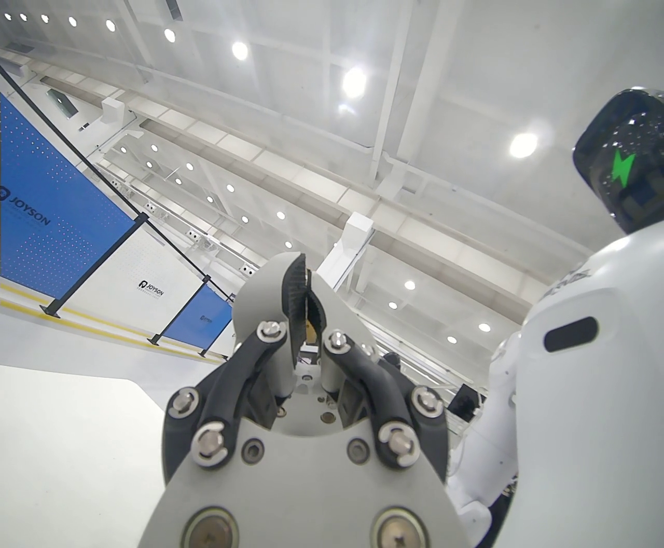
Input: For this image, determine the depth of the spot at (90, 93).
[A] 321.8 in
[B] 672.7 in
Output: [A]
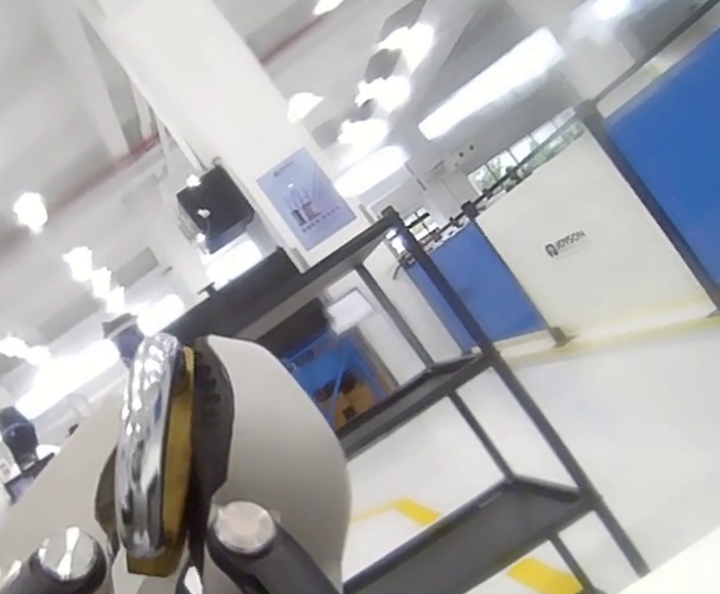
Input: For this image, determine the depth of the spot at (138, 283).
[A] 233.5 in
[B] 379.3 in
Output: [A]
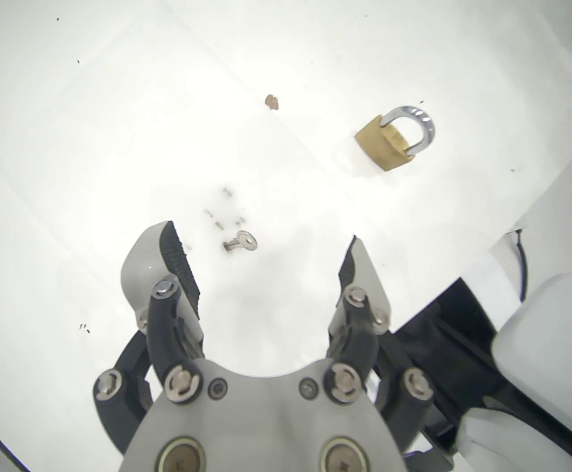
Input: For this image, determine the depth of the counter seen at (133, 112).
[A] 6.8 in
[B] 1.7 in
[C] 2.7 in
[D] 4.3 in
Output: [A]
